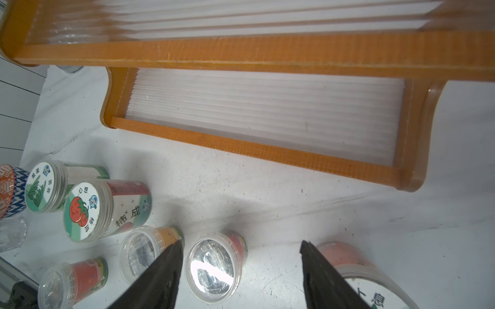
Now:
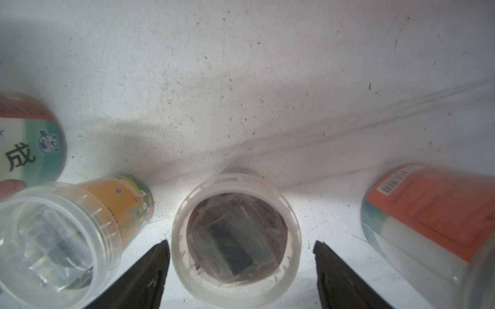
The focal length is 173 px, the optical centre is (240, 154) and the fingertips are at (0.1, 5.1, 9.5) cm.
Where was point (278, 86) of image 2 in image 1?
[252, 186]
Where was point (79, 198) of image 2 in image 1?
[155, 234]
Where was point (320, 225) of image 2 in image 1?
[278, 277]
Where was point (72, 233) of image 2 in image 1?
[149, 249]
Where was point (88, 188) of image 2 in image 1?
[158, 230]
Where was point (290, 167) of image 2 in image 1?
[258, 233]
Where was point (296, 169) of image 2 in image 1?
[262, 236]
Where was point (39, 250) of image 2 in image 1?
[135, 256]
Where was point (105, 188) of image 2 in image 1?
[164, 231]
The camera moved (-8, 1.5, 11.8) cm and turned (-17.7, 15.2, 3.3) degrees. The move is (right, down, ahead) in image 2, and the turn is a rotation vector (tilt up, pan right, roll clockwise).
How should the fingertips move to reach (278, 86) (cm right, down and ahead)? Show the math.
Same point in image 1: (252, 186)
Lens distortion: small
Without the rotation = (252, 186) rotated by (17.7, -15.2, -3.3) degrees = (206, 132)
Disparity in x = 206 − 278 = -72 px
Pixels from centre = 206 − 240 = -34 px
Depth = (focal length × move right − pixels from centre × move ahead) ÷ disparity = (173 × (-8) − (-34) × 11.8) ÷ (-72) = (-1384 − (-401.2)) ÷ (-72) = -982.8 ÷ (-72) = 13.6 cm
Right of the camera ≈ 3.0 cm
Down from the camera ≈ -5.0 cm
Offset = (right, down, depth) − fingertips = (3.0, -5.0, 13.6) − (0.1, 5.1, 9.5) = (2.9, -10.1, 4.1) cm
If I closed now, would that point be between the fingertips? no
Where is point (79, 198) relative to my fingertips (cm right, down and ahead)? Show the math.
Same point in image 1: (155, 234)
Lens distortion: small, but non-square pixels can throw off triangulation
Estimated depth ≈ 9.7 cm
Right of the camera ≈ -9.1 cm
Down from the camera ≈ 2.3 cm
Offset = (right, down, depth) − fingertips = (-9.1, 2.3, 9.7) − (0.1, 5.1, 9.5) = (-9.2, -2.8, 0.2) cm
If I closed now, would that point be between the fingertips? no
